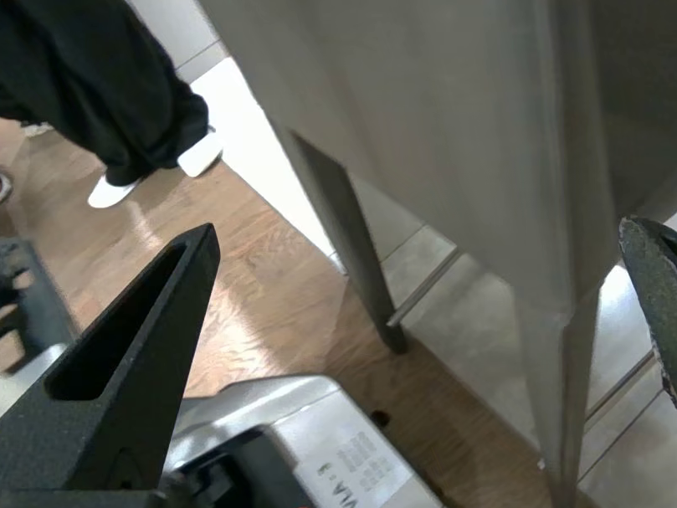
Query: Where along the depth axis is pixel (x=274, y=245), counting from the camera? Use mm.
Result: Around 1137 mm
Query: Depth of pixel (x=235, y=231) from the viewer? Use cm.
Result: Around 120.2 cm
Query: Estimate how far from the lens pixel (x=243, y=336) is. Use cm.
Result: Around 102.7 cm
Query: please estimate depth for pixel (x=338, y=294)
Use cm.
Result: Around 100.6 cm
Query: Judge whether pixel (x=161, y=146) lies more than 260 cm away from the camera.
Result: Nope
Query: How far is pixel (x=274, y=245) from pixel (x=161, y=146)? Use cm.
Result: Around 49.9 cm
